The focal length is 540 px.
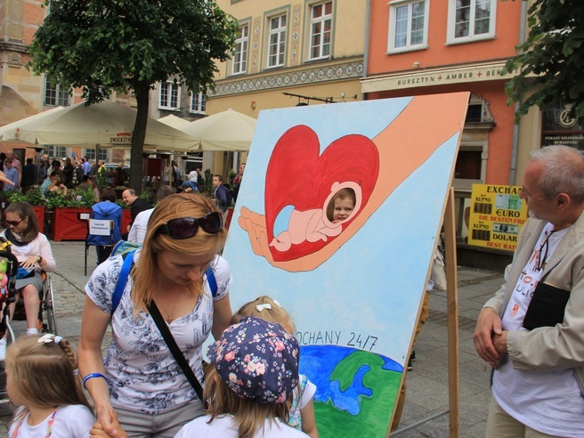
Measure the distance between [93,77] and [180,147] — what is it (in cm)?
261

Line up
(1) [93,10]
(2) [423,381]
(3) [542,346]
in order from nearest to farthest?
(3) [542,346], (2) [423,381], (1) [93,10]

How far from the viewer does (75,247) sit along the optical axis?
35.3ft

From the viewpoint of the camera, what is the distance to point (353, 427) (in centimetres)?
242

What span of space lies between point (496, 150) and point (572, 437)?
11.8 m

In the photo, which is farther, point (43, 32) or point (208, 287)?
point (43, 32)

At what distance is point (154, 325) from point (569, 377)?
1560 mm

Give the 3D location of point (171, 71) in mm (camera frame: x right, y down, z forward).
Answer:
(-2548, -3110, 11338)

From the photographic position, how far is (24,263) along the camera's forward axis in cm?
474

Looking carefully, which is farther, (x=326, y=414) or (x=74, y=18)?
(x=74, y=18)

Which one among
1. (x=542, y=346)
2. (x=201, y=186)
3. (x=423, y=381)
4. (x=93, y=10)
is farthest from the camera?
(x=201, y=186)

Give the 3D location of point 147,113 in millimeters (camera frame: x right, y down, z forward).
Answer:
(-3238, -2360, 12010)

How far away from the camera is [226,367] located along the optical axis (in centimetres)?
148

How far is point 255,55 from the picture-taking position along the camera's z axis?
1927 centimetres

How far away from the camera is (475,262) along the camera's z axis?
34.1 ft

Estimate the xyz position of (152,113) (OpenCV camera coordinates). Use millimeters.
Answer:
(-9958, -7536, 38355)

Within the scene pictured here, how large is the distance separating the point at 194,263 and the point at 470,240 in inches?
363

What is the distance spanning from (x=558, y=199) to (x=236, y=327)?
1.33 m

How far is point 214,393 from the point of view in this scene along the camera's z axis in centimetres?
158

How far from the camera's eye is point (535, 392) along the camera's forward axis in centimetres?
213

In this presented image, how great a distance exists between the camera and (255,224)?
11.4 ft

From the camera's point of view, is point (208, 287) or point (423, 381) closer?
point (208, 287)

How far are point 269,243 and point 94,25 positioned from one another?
8.96 metres
